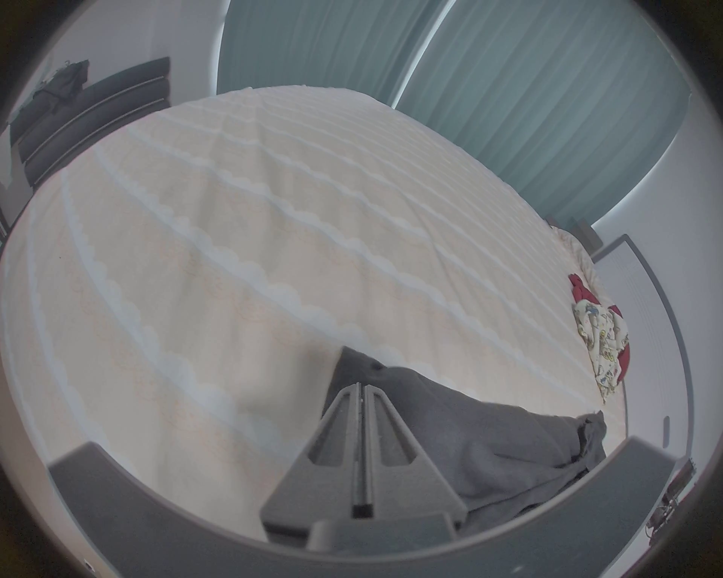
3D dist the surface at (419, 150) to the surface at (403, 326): 0.520 m
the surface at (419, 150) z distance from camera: 0.452 m
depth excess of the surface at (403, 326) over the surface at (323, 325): 0.024 m
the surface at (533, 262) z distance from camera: 0.383 m
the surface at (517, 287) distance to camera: 0.275 m
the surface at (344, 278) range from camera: 0.158 m
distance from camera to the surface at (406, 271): 0.189 m
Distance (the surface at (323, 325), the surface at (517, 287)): 0.325 m
